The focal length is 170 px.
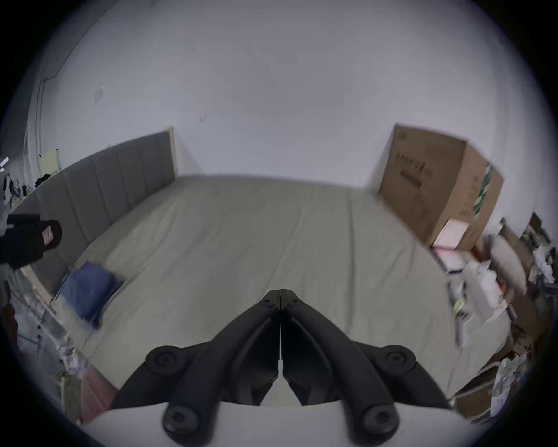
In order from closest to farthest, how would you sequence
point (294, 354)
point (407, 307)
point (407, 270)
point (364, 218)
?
point (294, 354) < point (407, 307) < point (407, 270) < point (364, 218)

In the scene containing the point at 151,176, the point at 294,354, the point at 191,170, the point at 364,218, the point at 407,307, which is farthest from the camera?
the point at 191,170

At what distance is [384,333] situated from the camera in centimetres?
27.1

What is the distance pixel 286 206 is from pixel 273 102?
64.2 centimetres

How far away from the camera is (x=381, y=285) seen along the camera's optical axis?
388 mm

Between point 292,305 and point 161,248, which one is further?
point 161,248

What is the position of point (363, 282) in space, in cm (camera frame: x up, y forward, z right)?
(-16.1, 39.9, 23.2)

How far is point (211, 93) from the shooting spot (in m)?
0.77

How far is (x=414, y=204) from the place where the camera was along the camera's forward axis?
2.110ft

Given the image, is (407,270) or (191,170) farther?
(191,170)

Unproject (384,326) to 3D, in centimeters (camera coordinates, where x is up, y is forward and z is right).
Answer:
(-24.1, 28.5, 24.7)

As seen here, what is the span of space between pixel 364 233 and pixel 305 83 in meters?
0.87

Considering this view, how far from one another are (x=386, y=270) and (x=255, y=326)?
0.52 m

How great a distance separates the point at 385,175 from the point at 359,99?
52.4 centimetres

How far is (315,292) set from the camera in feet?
1.23

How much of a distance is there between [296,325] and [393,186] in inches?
42.34

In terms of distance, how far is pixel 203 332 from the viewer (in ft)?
0.88

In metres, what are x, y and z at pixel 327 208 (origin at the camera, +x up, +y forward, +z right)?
(0.072, 0.739, 0.225)

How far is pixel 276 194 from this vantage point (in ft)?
2.71

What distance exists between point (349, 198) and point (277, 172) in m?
0.48

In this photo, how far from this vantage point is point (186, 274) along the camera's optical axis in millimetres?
383

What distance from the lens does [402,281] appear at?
1.291 feet

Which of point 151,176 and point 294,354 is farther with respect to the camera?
point 151,176
